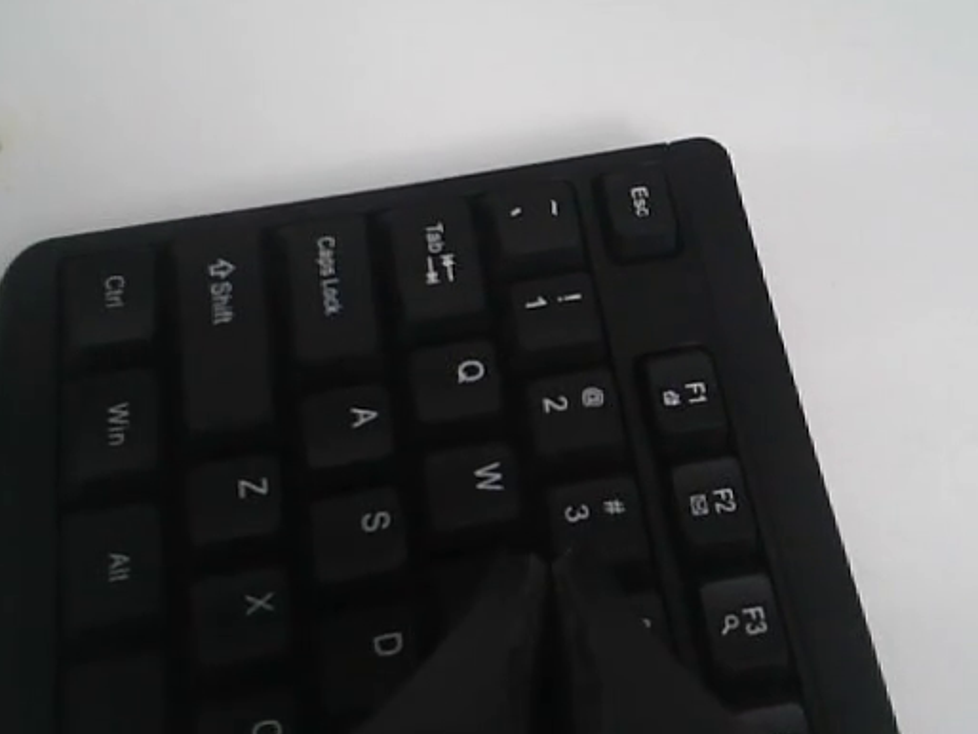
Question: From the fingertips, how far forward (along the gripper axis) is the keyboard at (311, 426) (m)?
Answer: 0.05m in the pointing direction.

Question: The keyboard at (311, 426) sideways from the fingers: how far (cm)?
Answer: Estimate: 4cm left.

